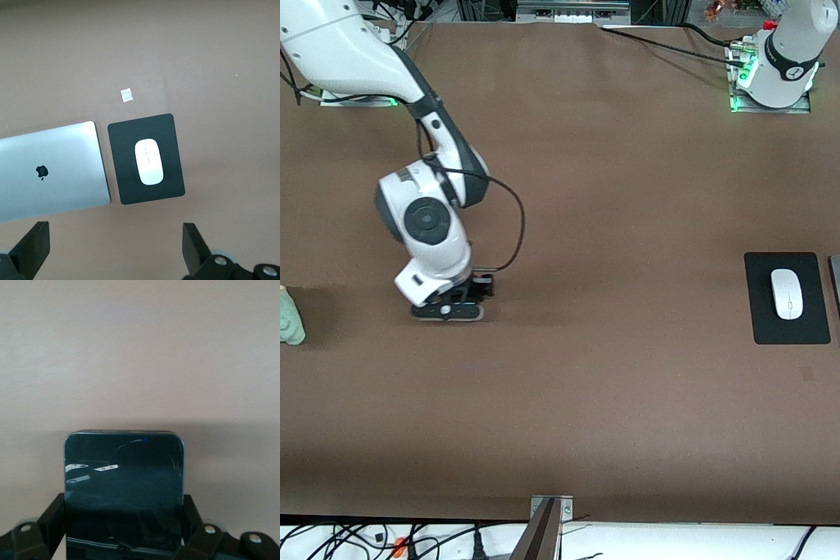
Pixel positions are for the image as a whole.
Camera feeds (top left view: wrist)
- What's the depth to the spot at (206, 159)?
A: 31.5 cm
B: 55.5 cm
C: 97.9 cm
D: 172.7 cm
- B: 55.5 cm
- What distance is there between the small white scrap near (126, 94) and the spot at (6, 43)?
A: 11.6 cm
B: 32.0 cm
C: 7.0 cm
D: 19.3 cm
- B: 32.0 cm
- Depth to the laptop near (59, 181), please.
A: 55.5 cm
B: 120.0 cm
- A: 55.5 cm
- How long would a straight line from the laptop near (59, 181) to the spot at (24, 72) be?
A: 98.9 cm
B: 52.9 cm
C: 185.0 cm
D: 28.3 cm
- D: 28.3 cm
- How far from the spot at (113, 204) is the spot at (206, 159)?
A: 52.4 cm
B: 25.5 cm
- B: 25.5 cm
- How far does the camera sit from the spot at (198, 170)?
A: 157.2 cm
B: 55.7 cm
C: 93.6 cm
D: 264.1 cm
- B: 55.7 cm
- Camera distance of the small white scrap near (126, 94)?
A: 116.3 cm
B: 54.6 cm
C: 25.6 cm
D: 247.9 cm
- B: 54.6 cm
